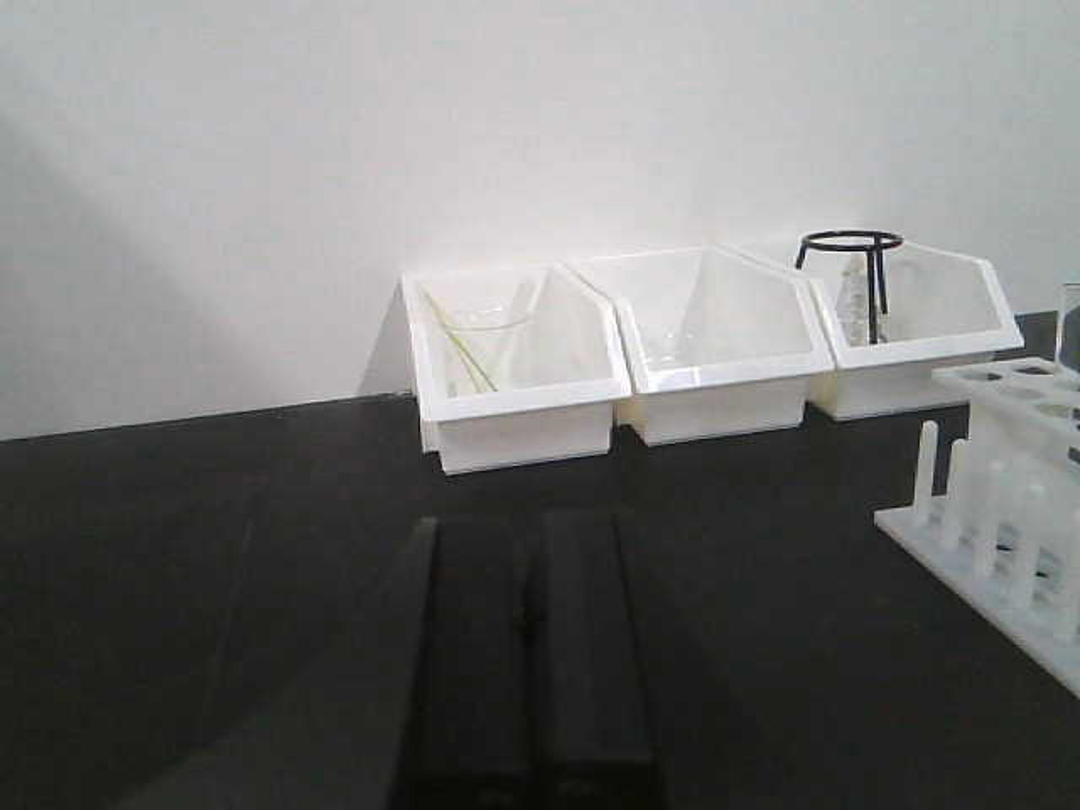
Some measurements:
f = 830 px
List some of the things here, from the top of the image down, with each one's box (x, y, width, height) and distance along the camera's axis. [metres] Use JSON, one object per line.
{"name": "black metal ring stand", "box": [795, 230, 108, 114], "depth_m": 0.691}
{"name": "white plastic bin", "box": [731, 238, 292, 182], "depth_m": 0.721}
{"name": "white plastic bin", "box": [570, 246, 262, 200], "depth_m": 0.784}
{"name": "white plastic bin", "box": [402, 263, 227, 211], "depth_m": 0.753}

